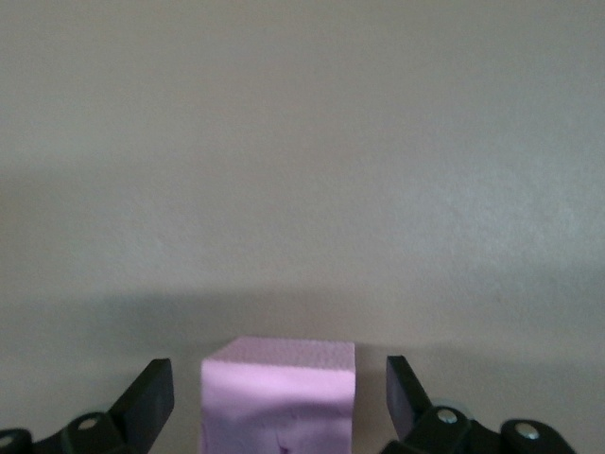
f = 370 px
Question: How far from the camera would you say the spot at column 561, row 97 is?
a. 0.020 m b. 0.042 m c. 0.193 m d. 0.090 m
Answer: c.

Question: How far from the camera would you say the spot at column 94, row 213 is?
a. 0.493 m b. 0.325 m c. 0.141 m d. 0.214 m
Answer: d.

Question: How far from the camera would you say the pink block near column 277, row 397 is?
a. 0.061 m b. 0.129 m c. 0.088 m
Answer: b.

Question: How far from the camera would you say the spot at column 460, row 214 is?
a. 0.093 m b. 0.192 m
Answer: b.

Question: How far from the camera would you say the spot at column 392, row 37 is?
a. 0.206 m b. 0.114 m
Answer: a.

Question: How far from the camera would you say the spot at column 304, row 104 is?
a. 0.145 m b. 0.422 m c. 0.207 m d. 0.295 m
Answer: c.

